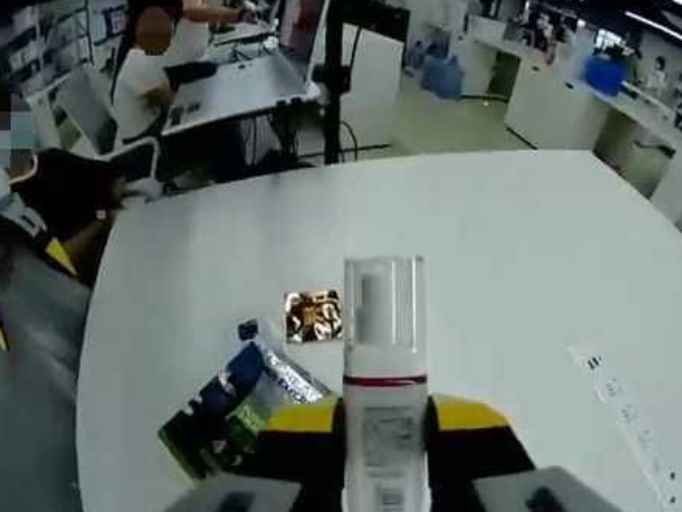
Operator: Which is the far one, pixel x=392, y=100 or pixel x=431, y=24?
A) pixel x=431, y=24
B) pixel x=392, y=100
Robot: A
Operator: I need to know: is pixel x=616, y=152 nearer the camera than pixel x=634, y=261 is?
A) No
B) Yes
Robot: A
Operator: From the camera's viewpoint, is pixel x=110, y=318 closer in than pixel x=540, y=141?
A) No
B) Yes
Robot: B
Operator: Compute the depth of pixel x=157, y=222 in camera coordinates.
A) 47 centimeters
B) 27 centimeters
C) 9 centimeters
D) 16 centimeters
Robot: A
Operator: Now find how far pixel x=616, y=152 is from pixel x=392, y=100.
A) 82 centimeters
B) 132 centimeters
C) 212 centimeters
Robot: C
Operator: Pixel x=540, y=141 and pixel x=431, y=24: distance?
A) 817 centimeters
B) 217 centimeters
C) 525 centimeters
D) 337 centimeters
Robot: B
